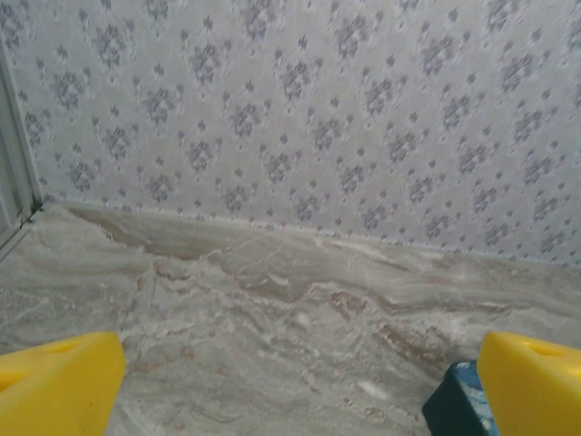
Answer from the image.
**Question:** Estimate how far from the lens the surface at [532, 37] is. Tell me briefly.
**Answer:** Around 44.4 cm.

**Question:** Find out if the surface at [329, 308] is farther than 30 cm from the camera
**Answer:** yes

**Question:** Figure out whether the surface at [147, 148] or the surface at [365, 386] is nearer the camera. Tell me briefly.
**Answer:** The surface at [365, 386].

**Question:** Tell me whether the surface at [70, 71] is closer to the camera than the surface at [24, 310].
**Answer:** no

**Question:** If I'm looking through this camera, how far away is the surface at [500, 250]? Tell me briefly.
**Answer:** Depth: 64.1 cm.

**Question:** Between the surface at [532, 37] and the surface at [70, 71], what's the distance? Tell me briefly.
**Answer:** Approximately 58.8 cm.

